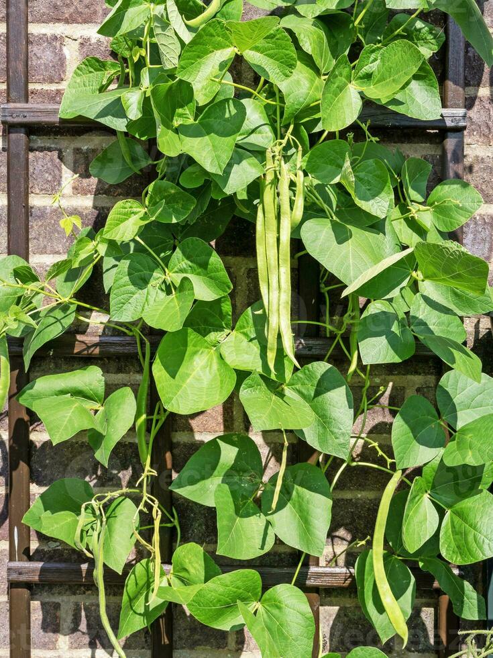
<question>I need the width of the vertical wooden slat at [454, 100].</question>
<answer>2.3 cm</answer>
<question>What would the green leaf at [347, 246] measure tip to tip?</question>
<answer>9.7 cm</answer>
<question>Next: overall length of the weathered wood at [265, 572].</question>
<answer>51.4 cm</answer>
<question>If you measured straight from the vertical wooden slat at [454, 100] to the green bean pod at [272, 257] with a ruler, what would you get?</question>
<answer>32.1 cm</answer>
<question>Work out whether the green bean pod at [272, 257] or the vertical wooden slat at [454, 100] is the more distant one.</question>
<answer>the vertical wooden slat</answer>
